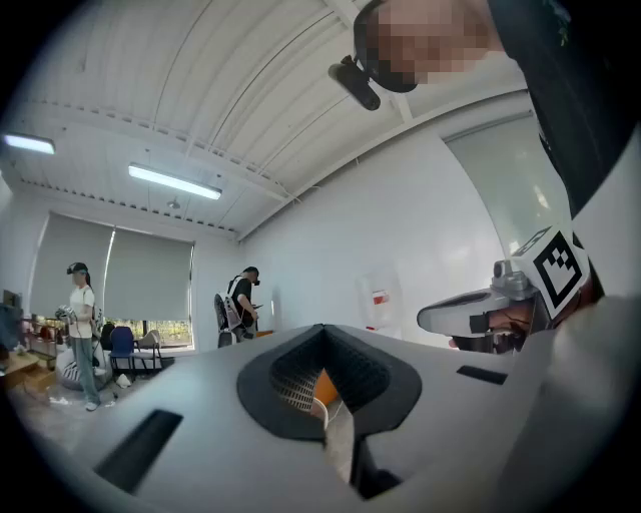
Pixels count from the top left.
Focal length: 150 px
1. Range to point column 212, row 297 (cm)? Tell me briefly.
The camera sees point column 212, row 297 at a depth of 275.4 centimeters.
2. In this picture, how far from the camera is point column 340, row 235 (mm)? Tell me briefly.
Point column 340, row 235 sits 1796 millimeters from the camera.
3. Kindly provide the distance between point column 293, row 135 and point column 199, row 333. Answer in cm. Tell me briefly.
Between point column 293, row 135 and point column 199, row 333, the distance is 371.6 centimeters.
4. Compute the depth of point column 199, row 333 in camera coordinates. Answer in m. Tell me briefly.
The z-distance from the camera to point column 199, row 333 is 2.336 meters.
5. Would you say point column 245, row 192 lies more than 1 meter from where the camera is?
Yes
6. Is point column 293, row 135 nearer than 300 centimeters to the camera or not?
Yes
